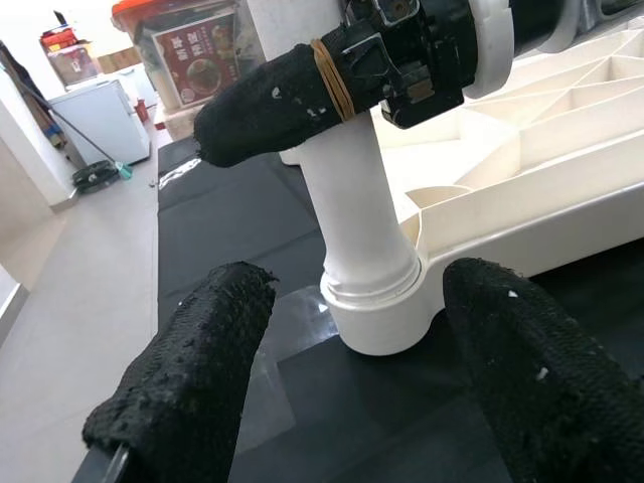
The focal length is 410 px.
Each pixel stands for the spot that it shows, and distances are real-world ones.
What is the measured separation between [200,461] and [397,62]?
133 millimetres

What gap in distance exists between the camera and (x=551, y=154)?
313mm

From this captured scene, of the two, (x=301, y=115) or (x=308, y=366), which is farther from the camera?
(x=308, y=366)

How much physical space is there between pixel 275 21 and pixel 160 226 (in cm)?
37.5

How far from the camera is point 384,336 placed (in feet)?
0.69

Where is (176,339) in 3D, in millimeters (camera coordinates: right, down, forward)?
(-24, 16, 66)

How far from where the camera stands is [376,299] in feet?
0.66

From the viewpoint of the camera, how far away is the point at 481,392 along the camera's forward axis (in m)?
0.08

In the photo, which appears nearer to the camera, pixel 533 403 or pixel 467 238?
pixel 533 403

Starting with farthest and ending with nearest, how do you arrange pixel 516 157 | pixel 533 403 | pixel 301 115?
pixel 516 157 > pixel 301 115 > pixel 533 403

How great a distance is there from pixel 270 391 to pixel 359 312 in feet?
0.24

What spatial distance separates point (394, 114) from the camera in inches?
6.13

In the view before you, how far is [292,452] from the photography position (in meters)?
0.19

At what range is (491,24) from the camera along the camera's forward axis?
132 mm

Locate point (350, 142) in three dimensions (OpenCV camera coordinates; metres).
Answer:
(0.011, -0.039, 0.162)

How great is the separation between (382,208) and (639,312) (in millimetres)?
141

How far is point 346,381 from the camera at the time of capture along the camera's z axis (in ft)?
0.72

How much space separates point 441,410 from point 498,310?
134mm

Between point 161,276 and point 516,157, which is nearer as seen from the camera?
point 516,157

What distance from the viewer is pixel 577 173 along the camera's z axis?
0.20 m

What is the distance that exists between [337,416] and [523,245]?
0.13 m

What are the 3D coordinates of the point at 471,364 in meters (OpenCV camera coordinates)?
(0.032, 0.027, 0.087)

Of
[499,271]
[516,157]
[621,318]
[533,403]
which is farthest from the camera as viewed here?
[516,157]
